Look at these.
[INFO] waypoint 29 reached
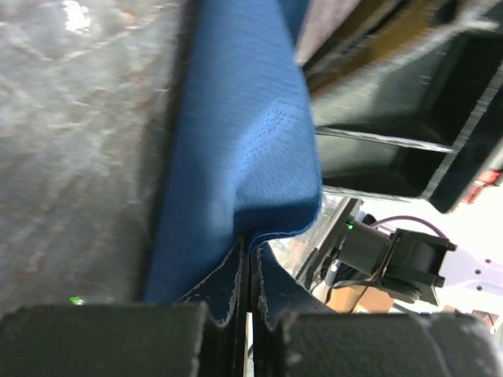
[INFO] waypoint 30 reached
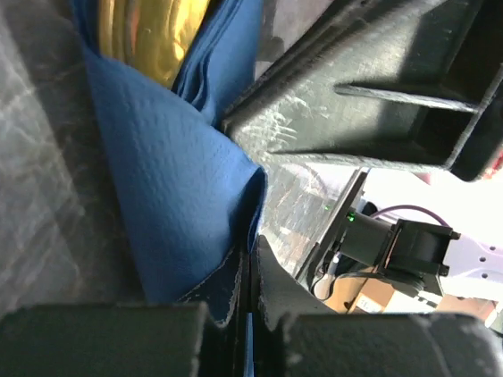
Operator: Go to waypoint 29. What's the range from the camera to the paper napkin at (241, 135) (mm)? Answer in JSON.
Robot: {"answer_mm": 99}
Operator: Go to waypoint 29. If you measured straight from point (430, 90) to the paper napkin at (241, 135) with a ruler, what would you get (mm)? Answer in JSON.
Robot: {"answer_mm": 67}
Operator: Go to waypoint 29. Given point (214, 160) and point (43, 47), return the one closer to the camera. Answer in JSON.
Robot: {"answer": "point (43, 47)"}
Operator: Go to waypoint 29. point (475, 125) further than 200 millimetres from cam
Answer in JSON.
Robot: {"answer": false}
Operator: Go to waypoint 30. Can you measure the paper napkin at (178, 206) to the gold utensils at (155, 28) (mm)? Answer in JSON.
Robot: {"answer_mm": 40}
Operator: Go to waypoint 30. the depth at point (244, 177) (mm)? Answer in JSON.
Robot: {"answer_mm": 107}
